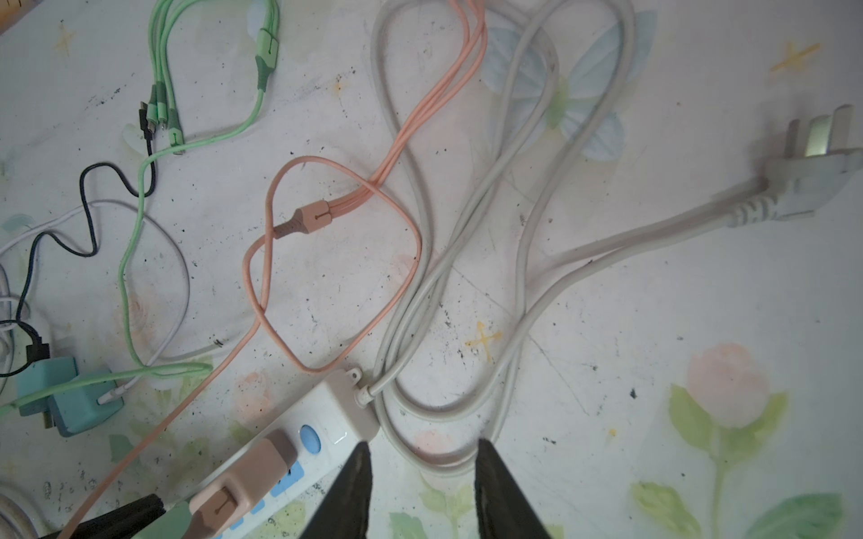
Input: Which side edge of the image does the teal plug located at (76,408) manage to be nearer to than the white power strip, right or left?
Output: left
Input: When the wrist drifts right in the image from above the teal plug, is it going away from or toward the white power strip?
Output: toward
